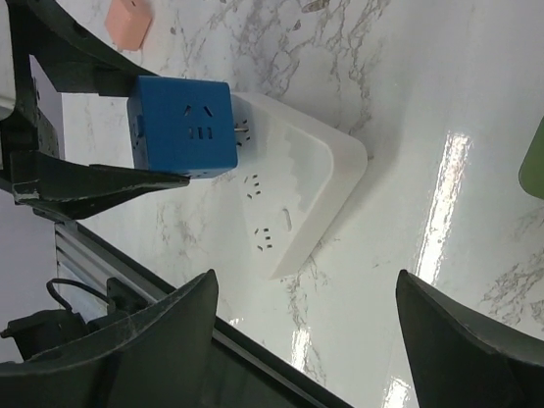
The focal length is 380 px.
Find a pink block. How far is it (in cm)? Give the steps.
Location: (128, 19)
Edges: (108, 14), (148, 27)
Apparent size = sqrt((148 - 108)^2 + (27 - 14)^2) = 42 px
Actual size ≈ 4.3 cm
Distance from the camera = focal length * actual size / apparent size = 380 * 4.3 / 42 = 38.9 cm
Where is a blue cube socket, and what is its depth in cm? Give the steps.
Location: (180, 117)
Edges: (182, 79), (182, 174)
Apparent size = 174 - 79 = 95 px
Actual size ≈ 6.0 cm
Distance from the camera = focal length * actual size / apparent size = 380 * 6.0 / 95 = 24.0 cm
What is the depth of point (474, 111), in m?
0.221
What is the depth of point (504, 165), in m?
0.216
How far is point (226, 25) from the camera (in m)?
0.334
